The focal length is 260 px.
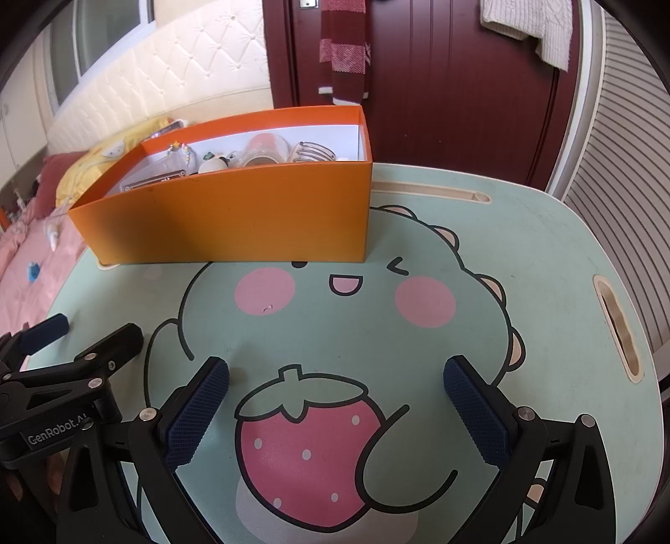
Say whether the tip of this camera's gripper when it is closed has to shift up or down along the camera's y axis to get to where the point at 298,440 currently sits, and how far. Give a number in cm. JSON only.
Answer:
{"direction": "down", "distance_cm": 2.8}

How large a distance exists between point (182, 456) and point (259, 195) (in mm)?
117

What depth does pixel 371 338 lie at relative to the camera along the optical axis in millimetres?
124

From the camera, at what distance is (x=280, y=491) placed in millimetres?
78

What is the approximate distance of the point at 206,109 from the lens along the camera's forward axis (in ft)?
1.96

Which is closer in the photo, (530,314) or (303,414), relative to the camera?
(303,414)

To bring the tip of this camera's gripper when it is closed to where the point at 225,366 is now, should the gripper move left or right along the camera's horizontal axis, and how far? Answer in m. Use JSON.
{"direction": "left", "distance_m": 0.050}

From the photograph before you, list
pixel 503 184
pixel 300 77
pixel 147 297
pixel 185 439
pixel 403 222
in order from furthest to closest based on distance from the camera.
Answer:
pixel 300 77
pixel 503 184
pixel 403 222
pixel 147 297
pixel 185 439

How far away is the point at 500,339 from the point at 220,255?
176mm

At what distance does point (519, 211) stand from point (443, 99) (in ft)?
1.57

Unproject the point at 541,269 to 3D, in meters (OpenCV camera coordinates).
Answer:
(0.159, -0.012, 0.152)

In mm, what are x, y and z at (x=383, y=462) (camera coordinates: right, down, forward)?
(20, 72, 86)

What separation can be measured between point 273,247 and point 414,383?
10.6cm

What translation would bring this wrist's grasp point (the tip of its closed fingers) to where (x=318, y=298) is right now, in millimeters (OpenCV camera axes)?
(-10, -29, 11)

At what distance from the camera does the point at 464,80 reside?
1.358 ft

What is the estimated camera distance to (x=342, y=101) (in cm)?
46.4

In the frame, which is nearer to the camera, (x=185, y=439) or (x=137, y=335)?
(x=185, y=439)

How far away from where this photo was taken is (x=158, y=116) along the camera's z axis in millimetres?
601

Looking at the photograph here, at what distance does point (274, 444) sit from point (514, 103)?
0.77 m

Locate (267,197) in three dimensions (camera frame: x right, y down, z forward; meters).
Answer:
(-0.033, -0.043, 0.120)

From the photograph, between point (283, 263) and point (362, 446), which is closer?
point (362, 446)

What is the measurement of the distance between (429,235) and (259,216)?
0.379 feet

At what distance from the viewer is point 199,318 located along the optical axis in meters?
0.13

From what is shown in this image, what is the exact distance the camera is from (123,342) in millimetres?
100

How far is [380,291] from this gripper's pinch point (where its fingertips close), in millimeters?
43

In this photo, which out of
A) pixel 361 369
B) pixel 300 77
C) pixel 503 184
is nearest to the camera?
pixel 361 369

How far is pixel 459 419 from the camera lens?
95 mm
